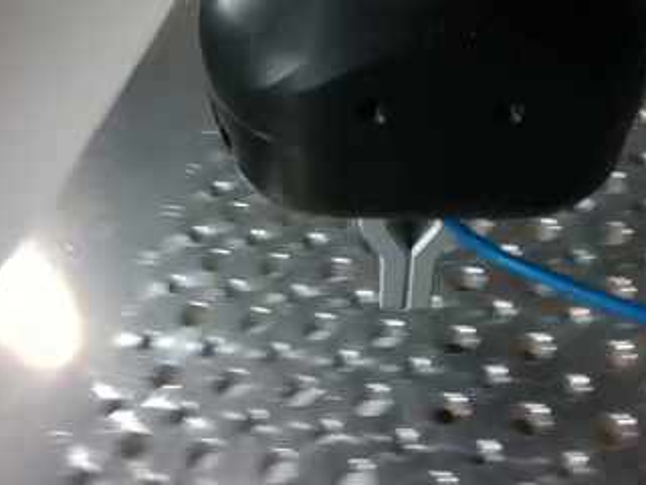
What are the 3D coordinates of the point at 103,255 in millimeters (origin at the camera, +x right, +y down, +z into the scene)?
(-72, 4, 209)

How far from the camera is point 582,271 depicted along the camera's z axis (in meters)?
0.172

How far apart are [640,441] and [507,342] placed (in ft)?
0.129

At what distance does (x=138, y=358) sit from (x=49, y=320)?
0.118 ft

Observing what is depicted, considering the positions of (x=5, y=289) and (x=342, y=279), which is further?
(x=5, y=289)

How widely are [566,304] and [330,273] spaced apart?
0.069m

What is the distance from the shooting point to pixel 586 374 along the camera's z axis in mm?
154

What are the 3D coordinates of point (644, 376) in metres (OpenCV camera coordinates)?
(0.082, 0.034, 0.150)

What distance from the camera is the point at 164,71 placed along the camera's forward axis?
0.879 ft

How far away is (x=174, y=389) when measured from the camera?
0.568ft

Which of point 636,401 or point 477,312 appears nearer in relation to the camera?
point 636,401

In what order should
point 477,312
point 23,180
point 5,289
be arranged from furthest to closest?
point 23,180 > point 5,289 > point 477,312

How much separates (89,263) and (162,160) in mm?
49

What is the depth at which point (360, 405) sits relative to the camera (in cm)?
16.0

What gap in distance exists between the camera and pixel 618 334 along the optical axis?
15.9cm

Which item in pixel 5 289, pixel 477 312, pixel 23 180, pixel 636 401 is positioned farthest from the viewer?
pixel 23 180

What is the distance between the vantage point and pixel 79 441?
16.9cm

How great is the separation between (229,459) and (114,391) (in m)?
0.042

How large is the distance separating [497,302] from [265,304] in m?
0.068

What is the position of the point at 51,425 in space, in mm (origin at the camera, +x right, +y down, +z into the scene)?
(-75, 50, 173)

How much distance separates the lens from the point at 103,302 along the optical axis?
0.647 ft

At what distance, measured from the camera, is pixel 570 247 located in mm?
178

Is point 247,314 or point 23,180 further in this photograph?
point 23,180
